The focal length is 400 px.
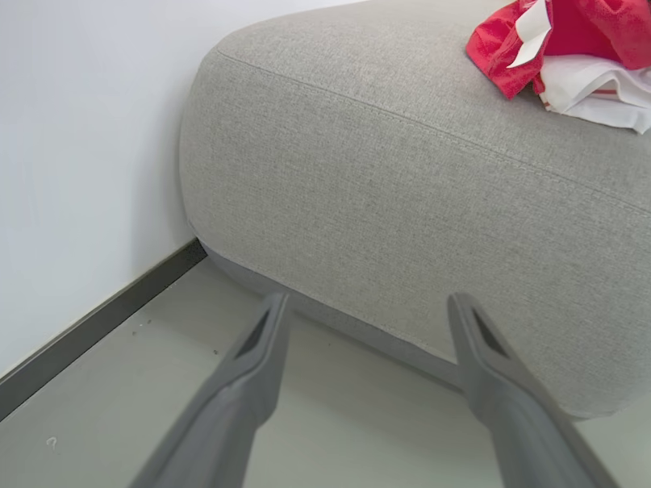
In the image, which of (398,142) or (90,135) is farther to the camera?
(90,135)

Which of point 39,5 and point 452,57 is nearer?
point 39,5

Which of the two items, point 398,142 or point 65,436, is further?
point 65,436

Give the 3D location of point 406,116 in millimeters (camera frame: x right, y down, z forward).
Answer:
(67, -105, 319)

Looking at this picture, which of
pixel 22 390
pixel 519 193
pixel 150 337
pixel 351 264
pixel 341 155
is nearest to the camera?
pixel 519 193

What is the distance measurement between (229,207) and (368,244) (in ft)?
0.525

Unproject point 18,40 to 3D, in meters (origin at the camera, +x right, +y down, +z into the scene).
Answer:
(-0.226, -0.150, 0.309)

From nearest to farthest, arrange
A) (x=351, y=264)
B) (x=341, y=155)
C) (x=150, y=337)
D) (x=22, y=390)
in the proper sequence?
1. (x=341, y=155)
2. (x=351, y=264)
3. (x=22, y=390)
4. (x=150, y=337)

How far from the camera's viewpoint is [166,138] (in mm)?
476

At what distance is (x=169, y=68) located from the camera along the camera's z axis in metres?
0.436

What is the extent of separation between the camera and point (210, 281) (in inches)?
23.36

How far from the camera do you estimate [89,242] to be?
45.0 centimetres

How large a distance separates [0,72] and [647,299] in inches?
20.40

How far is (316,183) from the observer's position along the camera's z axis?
1.186 feet

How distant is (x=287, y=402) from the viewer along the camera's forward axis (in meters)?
0.464

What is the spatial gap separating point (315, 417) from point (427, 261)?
237mm

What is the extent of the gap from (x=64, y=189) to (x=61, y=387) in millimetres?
219

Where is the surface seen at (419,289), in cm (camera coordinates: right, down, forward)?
(8.8, 4.3, 36.1)

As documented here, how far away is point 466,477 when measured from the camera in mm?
413

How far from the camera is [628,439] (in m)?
0.459

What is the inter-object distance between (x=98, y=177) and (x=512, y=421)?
0.453 meters

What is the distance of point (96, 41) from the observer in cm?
35.9

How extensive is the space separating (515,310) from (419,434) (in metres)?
0.213
